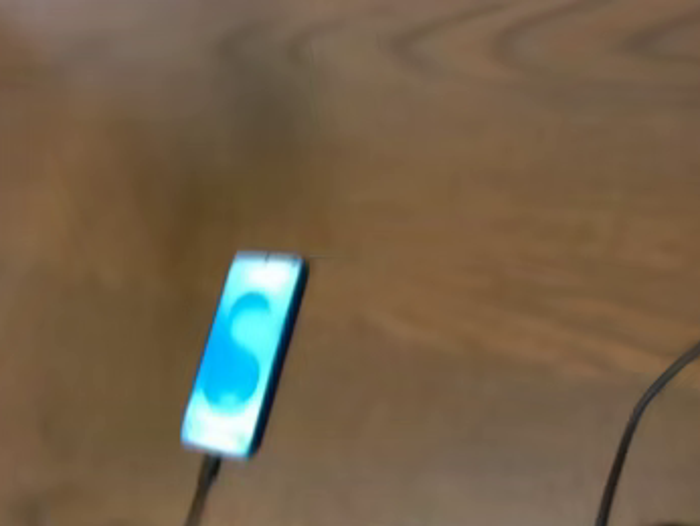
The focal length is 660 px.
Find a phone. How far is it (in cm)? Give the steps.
Pixel: (229, 401)
Opposite edges: (215, 454), (272, 254)
Span in pixels = sqrt((272 - 215)^2 + (454 - 254)^2) = 208 px
Real span ≈ 16.7 cm
Distance from the camera = focal length * real span / span in pixels = 660 * 16.7 / 208 = 53.0 cm
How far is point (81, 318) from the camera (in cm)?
61.1
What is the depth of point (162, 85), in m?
0.659
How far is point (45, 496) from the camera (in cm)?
57.1
